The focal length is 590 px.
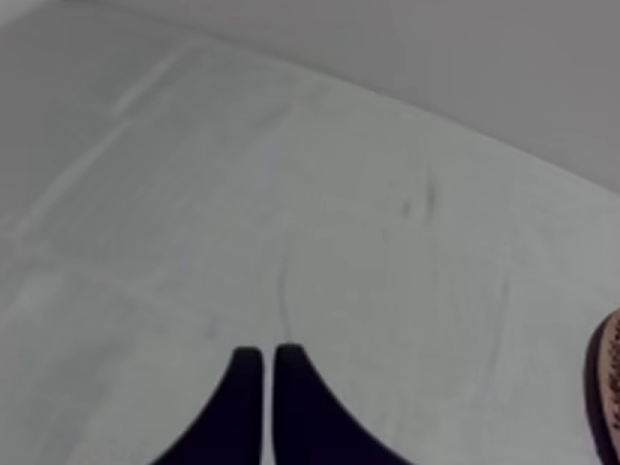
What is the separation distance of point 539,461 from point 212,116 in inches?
16.00

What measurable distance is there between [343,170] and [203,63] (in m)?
0.212

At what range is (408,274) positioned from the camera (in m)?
0.447

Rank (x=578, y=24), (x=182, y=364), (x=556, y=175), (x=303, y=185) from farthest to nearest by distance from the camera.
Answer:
(x=556, y=175)
(x=578, y=24)
(x=303, y=185)
(x=182, y=364)

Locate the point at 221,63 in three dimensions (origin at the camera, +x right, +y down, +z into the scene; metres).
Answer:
(-0.096, -0.188, 0.625)

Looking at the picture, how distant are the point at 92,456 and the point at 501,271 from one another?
358mm

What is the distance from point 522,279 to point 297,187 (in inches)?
8.35

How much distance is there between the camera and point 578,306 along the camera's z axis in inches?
18.80

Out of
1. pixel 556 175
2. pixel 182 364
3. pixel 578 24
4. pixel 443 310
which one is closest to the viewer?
pixel 182 364

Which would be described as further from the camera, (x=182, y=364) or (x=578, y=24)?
(x=578, y=24)

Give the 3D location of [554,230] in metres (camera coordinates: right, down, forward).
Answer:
(0.251, -0.002, 0.561)

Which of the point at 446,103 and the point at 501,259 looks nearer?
the point at 501,259

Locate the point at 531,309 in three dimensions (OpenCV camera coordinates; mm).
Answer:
(186, 63, 458)

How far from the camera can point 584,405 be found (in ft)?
1.273

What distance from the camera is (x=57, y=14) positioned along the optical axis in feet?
2.089

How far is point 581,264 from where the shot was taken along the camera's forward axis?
1.738 ft

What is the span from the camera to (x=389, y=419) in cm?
34.1

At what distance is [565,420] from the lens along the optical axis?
1.224ft

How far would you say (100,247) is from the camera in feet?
1.248

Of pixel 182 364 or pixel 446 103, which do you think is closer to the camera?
pixel 182 364

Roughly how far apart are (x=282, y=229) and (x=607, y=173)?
1.516 feet

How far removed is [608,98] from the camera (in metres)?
0.615

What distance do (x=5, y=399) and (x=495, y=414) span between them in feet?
1.002
